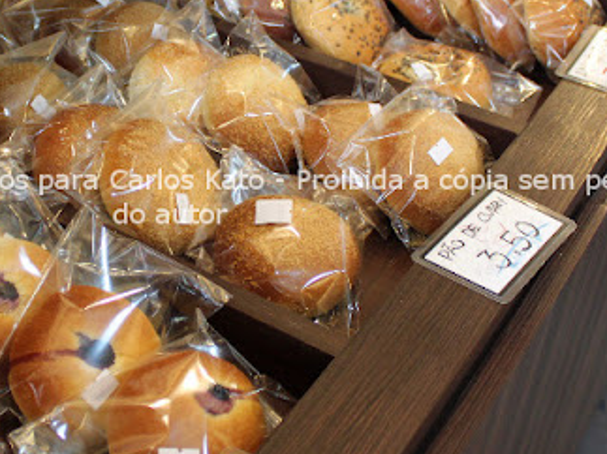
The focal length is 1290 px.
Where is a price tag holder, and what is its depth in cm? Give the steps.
Location: (495, 244)
Opposite edges: (418, 263), (574, 224)
Apparent size = √((574 - 418)² + (263 - 224)²) = 161 px
Actual size ≈ 10.3 cm
Distance = focal length · actual size / apparent size = 1290 · 10.3 / 161 = 82.5 cm
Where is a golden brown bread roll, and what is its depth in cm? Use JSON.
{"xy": [179, 421], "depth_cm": 68.9}
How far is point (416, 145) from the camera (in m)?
0.912
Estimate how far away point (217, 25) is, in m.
1.111
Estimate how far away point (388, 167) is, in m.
0.913
